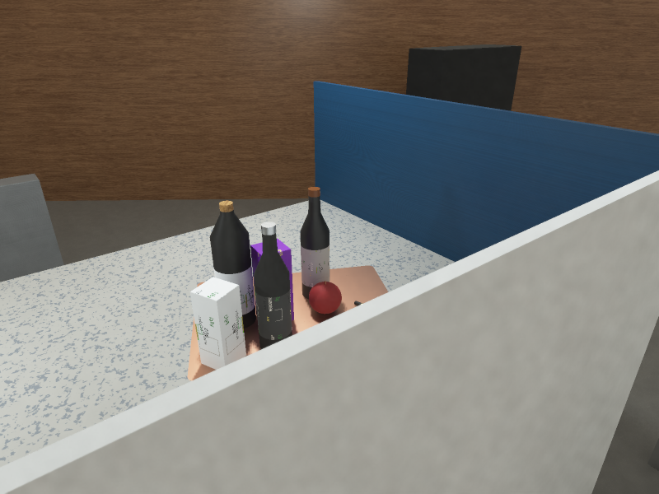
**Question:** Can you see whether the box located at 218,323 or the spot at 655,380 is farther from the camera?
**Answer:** spot at 655,380

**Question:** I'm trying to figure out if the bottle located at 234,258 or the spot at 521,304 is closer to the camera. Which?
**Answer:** spot at 521,304

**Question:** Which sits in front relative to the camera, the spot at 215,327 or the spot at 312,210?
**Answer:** spot at 215,327

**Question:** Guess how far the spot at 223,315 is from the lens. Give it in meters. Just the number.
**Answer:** 0.926

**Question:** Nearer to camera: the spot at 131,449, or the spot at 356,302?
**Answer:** spot at 131,449

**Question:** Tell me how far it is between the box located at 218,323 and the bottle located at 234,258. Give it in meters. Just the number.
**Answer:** 0.171

